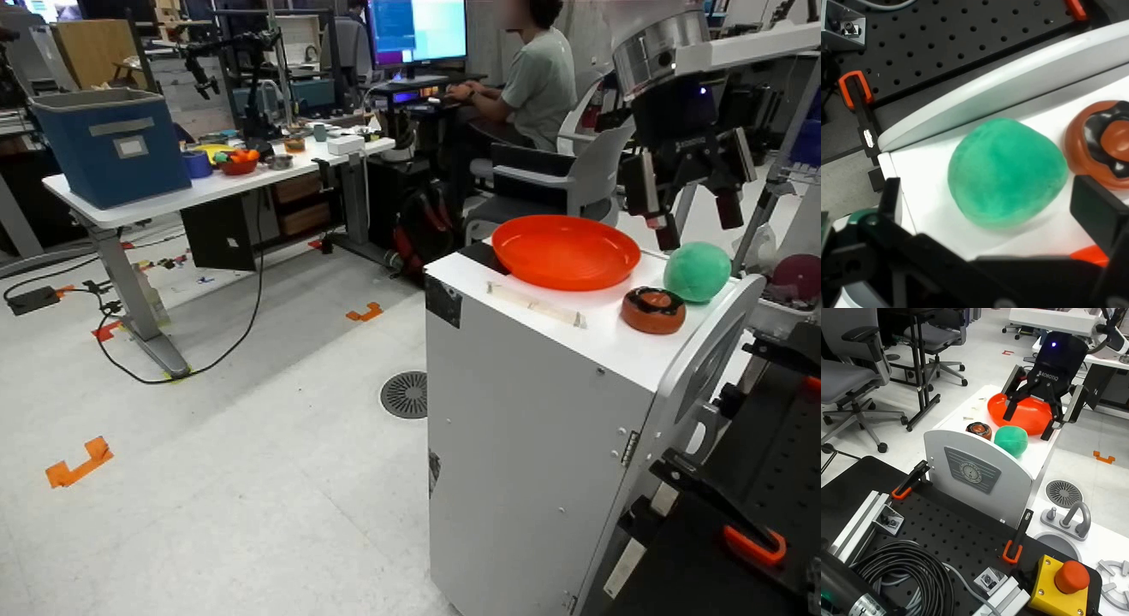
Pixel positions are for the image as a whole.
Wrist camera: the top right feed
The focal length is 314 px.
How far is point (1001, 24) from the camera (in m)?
0.350
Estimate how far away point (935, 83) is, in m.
0.353
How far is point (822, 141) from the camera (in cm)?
35.5
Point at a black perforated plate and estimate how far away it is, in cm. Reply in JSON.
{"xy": [945, 47], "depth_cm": 35.1}
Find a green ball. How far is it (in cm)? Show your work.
Pixel: (1007, 173)
Edge pixels: (963, 214), (1042, 134)
Span in the image = sqrt((1042 - 963)^2 + (214 - 134)^2) = 112 px
Real span ≈ 6.3 cm
Depth = focal length * real span / span in the image = 314 * 6.3 / 112 = 17.7 cm
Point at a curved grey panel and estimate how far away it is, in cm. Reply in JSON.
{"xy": [1021, 87], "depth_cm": 20.3}
